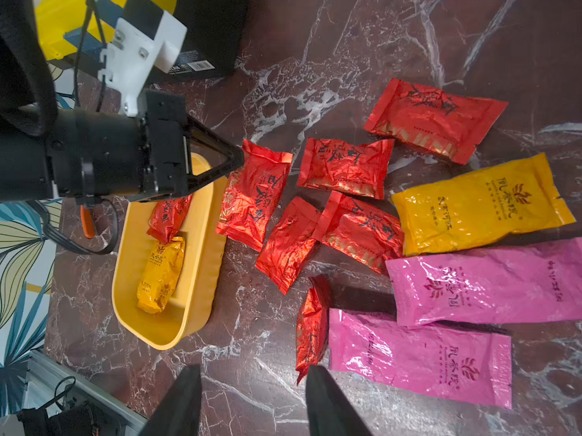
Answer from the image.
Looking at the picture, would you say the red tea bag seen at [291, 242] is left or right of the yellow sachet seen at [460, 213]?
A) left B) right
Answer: A)
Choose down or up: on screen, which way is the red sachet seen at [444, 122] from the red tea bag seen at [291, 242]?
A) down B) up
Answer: B)
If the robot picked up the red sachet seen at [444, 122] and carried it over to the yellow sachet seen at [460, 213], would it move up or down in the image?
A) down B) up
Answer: A)
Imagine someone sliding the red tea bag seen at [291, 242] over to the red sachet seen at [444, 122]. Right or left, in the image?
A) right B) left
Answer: A)
